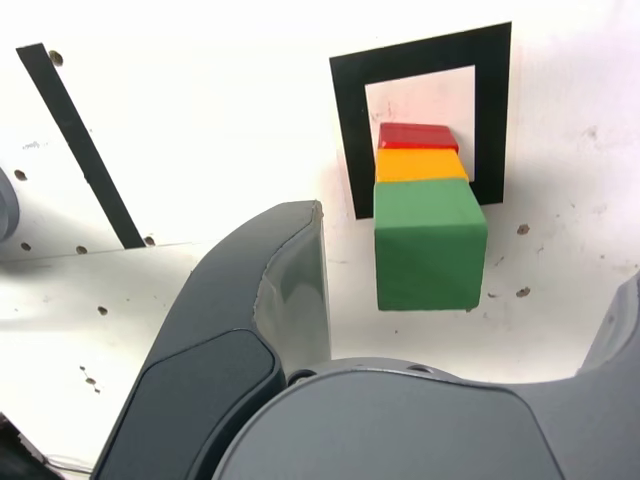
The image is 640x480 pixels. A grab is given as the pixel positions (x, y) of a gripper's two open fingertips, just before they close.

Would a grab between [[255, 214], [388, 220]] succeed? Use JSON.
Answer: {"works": false, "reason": "finger_hits_object"}

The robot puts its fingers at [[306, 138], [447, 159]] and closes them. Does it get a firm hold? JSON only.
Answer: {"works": false, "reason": "finger_hits_object"}

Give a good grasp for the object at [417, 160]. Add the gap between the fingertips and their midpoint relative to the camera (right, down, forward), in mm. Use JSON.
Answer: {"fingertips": [[348, 224], [497, 233]], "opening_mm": 65, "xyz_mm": [46, -5, 173]}

